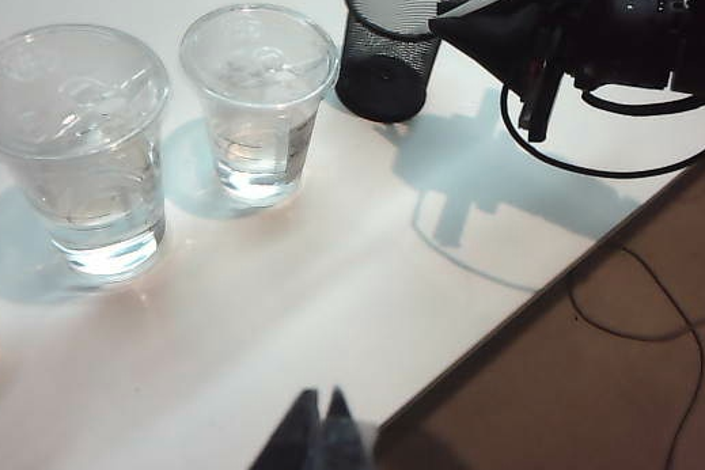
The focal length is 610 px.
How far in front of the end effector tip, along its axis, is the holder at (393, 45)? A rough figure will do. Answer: 39 cm more.
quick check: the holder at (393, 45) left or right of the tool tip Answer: Confirmed: right.
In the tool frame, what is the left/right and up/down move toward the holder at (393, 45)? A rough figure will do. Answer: The gripper should go 1 cm to the right and 7 cm down.
